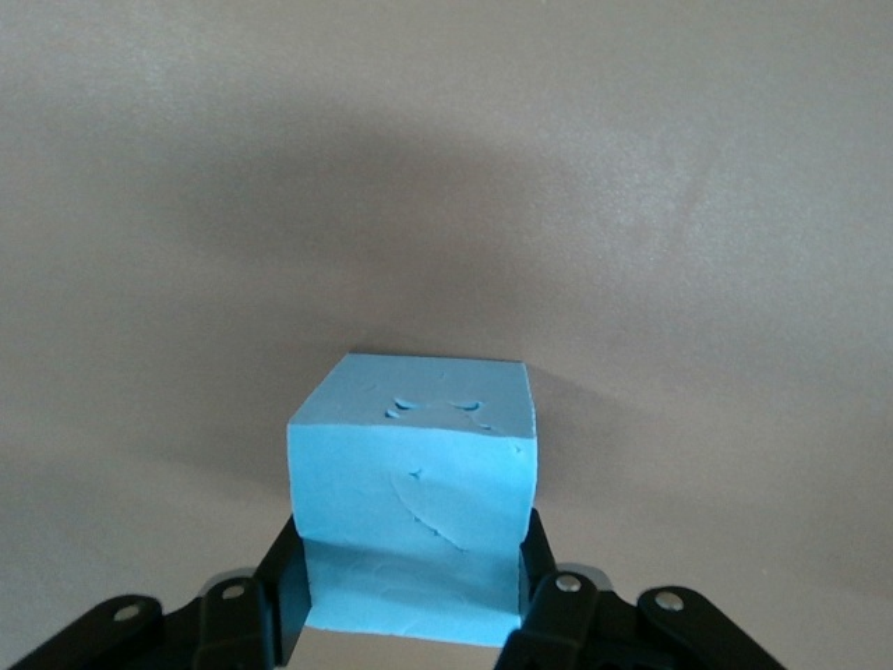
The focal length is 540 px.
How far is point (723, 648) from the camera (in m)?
0.092
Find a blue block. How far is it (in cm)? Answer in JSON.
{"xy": [413, 450], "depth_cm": 12.8}
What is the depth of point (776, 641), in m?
0.199
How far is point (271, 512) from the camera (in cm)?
20.0
